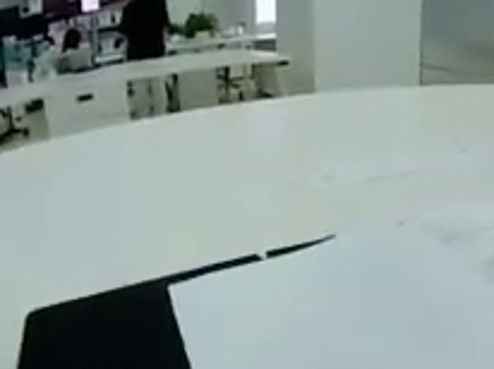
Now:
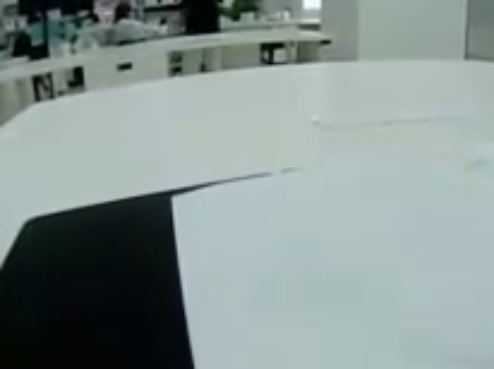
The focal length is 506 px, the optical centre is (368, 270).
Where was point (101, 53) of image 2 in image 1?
[60, 83]
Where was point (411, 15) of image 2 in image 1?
[366, 31]
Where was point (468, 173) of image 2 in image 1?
[447, 246]
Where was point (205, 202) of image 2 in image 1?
[204, 292]
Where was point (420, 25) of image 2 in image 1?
[376, 40]
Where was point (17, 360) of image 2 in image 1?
out of view
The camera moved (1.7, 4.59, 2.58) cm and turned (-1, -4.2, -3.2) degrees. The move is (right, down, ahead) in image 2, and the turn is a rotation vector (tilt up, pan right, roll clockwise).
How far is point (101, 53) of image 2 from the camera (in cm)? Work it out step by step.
Match in image 1: (60, 83)
Lens distortion: too large to triangulate
Depth by eye ≈ 188.2 cm
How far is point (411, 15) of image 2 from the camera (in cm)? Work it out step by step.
Match in image 1: (366, 31)
Lens distortion: too large to triangulate
Depth by eye ≈ 268.6 cm
